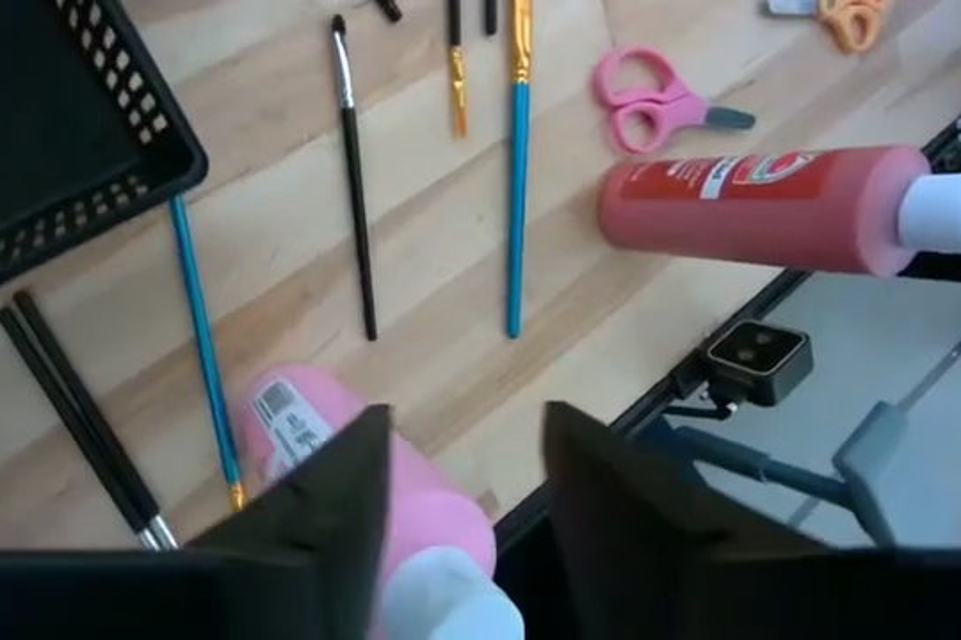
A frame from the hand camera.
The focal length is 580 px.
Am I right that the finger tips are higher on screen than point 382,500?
Yes.
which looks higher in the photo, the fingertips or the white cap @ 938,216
The white cap @ 938,216 is higher in the photo.
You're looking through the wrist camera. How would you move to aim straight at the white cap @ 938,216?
I'd say 16.8 centimetres right and 2.4 centimetres up.
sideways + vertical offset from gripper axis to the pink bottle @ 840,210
You'd move 14.6 centimetres right and 2.3 centimetres up.
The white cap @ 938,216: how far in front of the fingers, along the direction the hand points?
10.0 centimetres forward.
